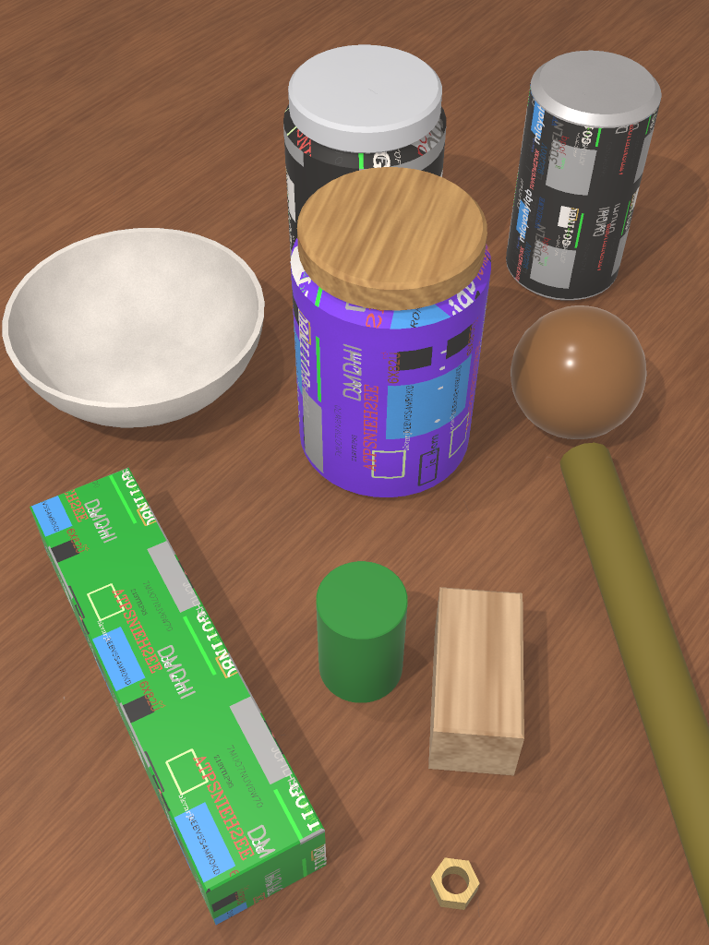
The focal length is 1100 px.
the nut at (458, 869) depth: 426 mm.
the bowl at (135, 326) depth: 615 mm.
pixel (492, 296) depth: 638 mm.
